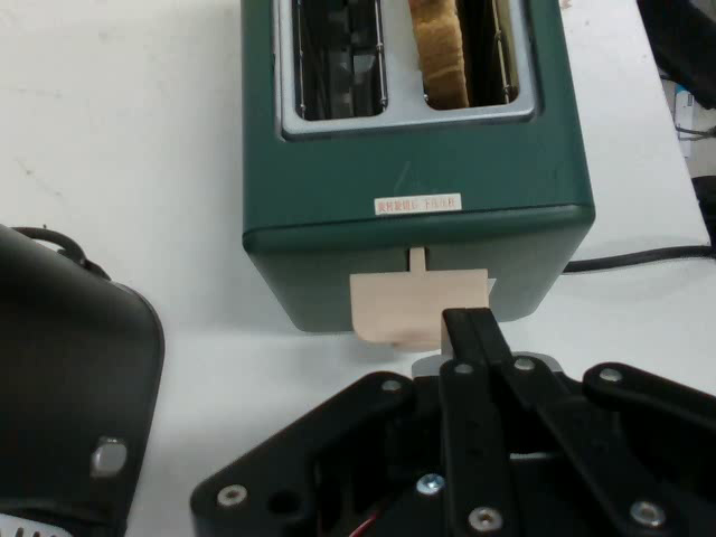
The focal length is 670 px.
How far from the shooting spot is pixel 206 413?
0.379 m

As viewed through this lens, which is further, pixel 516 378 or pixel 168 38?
pixel 168 38

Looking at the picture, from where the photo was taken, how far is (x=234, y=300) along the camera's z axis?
1.308 ft

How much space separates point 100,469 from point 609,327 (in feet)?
0.901

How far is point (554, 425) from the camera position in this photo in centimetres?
11.9

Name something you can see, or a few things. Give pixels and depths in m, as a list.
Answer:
- black coffee machine (68,380): 0.294 m
- dark green toaster (415,145): 0.244 m
- beige lever (408,308): 0.240 m

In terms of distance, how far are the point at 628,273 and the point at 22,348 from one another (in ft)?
1.018

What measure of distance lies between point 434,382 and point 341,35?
10.45 inches

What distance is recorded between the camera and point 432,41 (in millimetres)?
245

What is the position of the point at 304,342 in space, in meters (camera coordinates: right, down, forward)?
(-0.031, 0.043, 0.388)

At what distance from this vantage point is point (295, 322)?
35.4cm

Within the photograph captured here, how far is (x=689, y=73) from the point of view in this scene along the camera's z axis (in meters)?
1.020

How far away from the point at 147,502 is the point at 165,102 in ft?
0.811

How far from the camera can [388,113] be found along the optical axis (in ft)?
0.814

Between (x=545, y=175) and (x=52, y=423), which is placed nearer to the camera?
(x=545, y=175)

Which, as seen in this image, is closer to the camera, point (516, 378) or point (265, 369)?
point (516, 378)

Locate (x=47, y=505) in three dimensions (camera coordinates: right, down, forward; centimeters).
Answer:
(-13.3, 10.2, 29.1)

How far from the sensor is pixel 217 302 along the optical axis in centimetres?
39.9
